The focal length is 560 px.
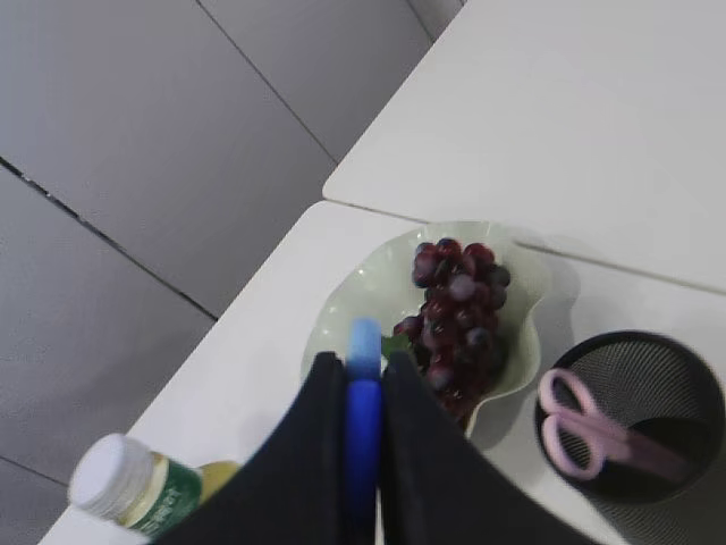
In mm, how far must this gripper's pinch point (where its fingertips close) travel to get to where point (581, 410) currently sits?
216

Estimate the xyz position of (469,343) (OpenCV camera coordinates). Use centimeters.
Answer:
(6.8, 6.1, 36.8)

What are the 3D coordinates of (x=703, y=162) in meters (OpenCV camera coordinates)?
(0.273, -0.071, 0.454)

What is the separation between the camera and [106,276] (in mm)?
1016

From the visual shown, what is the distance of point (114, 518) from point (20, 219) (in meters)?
0.779

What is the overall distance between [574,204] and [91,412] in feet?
3.257

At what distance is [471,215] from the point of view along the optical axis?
58.1 centimetres

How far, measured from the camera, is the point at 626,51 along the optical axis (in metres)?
0.596

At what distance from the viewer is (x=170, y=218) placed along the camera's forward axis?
1.058m

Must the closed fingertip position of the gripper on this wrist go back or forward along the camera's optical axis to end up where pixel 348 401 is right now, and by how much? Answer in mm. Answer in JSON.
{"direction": "back", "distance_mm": 22}

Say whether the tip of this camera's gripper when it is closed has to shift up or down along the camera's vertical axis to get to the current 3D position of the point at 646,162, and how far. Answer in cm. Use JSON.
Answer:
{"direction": "up", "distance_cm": 10.2}

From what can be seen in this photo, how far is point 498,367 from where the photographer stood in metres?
0.414

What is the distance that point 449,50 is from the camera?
0.845 meters

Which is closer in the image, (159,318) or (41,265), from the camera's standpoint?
(41,265)

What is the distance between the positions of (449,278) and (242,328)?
37.6 centimetres

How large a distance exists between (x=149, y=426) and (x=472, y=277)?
48.1 cm

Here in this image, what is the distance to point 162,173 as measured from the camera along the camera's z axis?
103.5cm

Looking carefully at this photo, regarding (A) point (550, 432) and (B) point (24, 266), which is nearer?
(A) point (550, 432)

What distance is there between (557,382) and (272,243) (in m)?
0.965

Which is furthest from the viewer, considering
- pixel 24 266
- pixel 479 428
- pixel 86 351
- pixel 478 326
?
pixel 86 351

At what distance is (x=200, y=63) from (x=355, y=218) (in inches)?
21.78

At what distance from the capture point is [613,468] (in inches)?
11.58

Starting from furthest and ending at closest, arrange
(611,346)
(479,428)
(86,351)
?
(86,351), (479,428), (611,346)

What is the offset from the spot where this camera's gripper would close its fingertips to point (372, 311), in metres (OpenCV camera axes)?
(0.008, 0.032, 0.404)

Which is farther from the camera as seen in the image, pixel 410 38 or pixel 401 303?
pixel 410 38

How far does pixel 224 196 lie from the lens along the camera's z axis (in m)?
1.115

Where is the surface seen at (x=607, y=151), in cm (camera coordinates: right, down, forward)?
(22.6, -9.3, 52.4)
